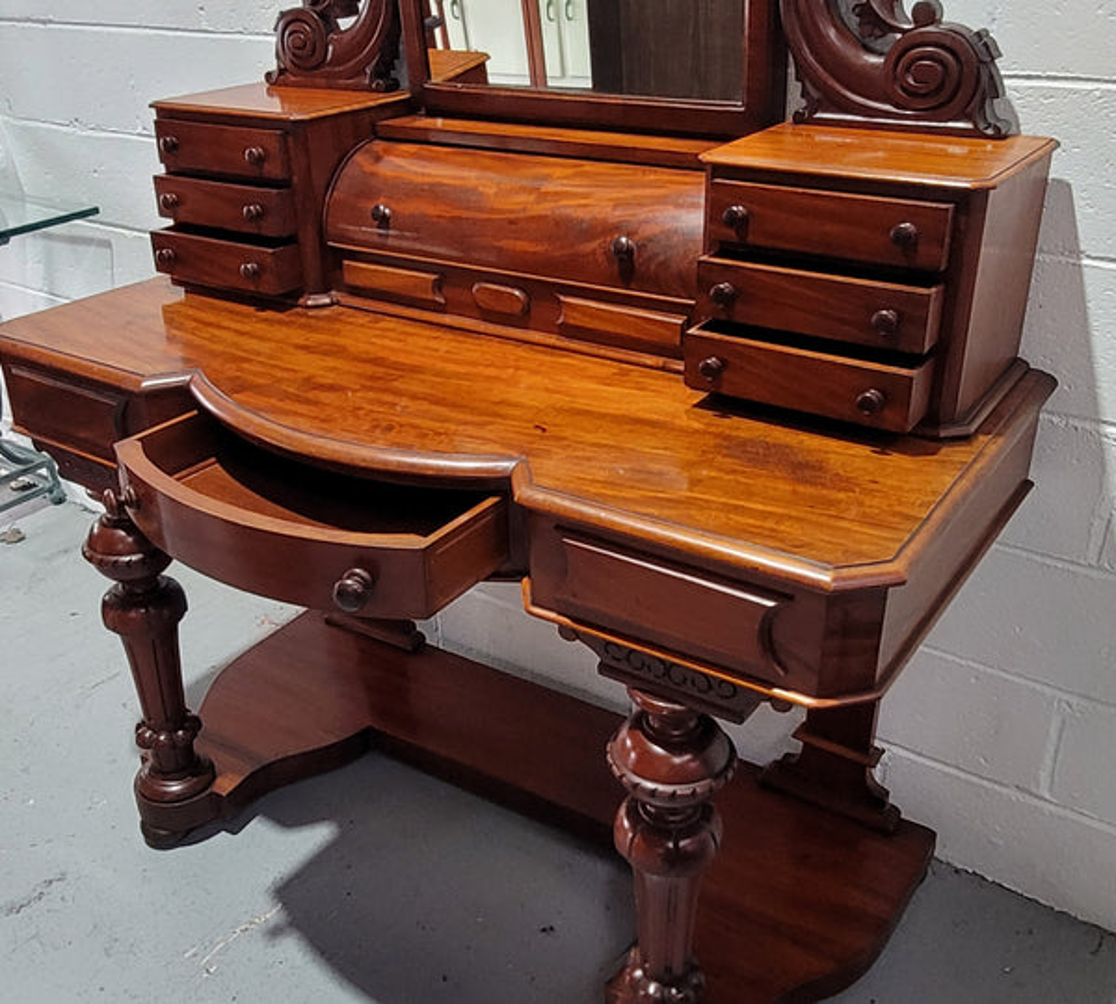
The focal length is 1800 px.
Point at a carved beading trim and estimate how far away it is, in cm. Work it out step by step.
Pixel: (674, 679)
Endpoints: (579, 638), (754, 709)
Size in pixels = √((754 - 579)² + (709 - 638)²) = 189 px
True size ≈ 23.5 cm
Depth = focal length × true size / size in pixels = 1800 × 23.5 / 189 = 223.8 cm
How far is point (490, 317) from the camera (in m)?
2.726
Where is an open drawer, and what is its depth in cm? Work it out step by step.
Pixel: (305, 525)
Endpoints: (123, 480), (495, 569)
Size in pixels = √((495 - 123)² + (569 - 480)²) = 382 px
True size ≈ 49.4 cm
Depth = focal length × true size / size in pixels = 1800 × 49.4 / 382 = 232.8 cm
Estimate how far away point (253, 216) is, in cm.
282.5
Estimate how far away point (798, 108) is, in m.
2.561
